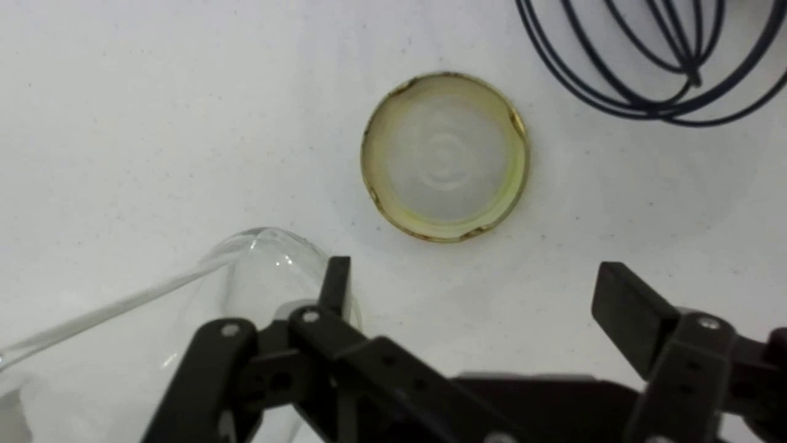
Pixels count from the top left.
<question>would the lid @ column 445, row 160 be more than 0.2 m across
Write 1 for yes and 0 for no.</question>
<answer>0</answer>
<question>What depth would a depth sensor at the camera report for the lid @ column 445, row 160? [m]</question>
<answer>Approximately 0.185 m.</answer>
